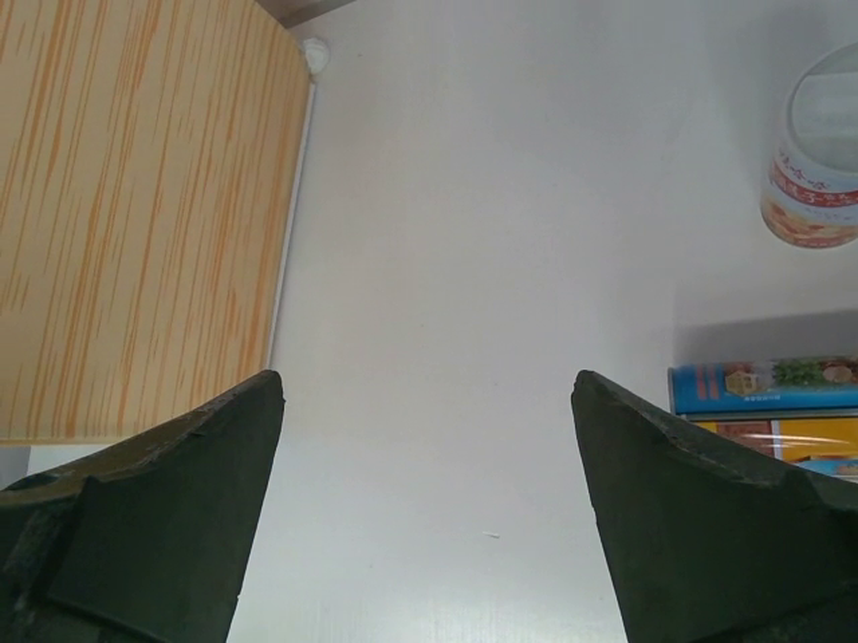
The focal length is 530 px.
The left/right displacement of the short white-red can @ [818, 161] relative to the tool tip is 179 mm to the right.
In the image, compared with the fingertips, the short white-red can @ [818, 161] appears higher.
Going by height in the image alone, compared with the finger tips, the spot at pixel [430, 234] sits higher.
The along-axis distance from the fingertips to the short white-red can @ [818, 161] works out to 124 mm.
